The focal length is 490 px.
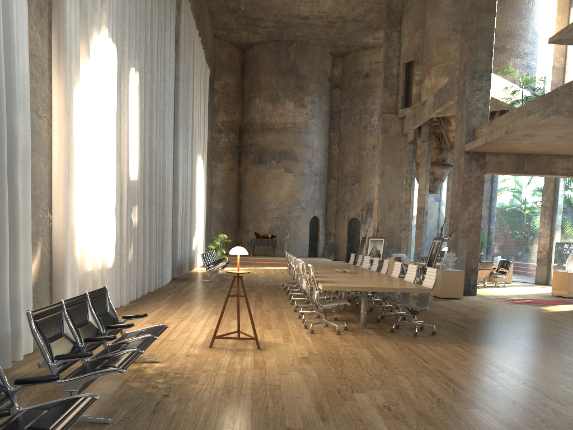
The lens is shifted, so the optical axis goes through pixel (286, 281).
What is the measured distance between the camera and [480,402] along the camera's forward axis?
444 centimetres

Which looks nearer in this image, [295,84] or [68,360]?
[68,360]

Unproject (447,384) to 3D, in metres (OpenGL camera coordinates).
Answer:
(1.63, -1.04, -4.98)

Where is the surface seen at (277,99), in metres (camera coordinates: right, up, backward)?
(-0.48, 9.51, -25.78)

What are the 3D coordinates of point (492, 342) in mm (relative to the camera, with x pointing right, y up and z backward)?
(2994, -891, -7140)

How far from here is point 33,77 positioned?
5.56 metres

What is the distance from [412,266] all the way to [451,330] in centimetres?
130

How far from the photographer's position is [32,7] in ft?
17.9

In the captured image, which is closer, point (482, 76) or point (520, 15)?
point (482, 76)

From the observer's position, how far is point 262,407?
4112mm

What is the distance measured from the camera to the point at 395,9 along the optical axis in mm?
19472

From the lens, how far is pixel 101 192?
297 inches

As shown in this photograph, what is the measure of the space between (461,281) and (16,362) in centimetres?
1032

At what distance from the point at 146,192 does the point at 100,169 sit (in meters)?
3.08

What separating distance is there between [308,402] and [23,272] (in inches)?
129

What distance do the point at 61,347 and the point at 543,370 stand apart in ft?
16.7

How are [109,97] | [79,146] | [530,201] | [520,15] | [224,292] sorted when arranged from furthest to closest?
[530,201] > [520,15] > [224,292] > [109,97] > [79,146]

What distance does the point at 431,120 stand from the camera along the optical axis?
19045 mm

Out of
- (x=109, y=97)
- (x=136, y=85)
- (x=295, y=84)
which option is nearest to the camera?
(x=109, y=97)

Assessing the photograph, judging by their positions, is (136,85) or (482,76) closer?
(136,85)

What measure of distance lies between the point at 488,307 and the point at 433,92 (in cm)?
924

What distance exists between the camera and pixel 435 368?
5.58 metres

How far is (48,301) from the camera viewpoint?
6.12 m
